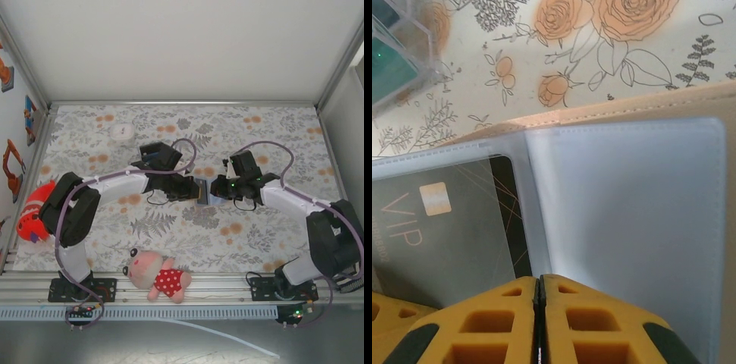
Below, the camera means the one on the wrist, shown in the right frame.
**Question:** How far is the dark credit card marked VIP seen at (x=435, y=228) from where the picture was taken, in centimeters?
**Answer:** That's 10.2 centimeters.

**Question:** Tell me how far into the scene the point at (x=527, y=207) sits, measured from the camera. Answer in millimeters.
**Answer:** Depth: 108 millimeters.

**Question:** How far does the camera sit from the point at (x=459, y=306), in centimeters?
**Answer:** About 7.0 centimeters.

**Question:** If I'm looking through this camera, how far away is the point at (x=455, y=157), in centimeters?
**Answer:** Depth: 9.8 centimeters.

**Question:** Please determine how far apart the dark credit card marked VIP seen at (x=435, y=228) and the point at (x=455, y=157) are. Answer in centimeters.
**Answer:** They're about 2.7 centimeters apart.

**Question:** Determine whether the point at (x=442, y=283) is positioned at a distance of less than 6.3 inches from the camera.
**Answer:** yes

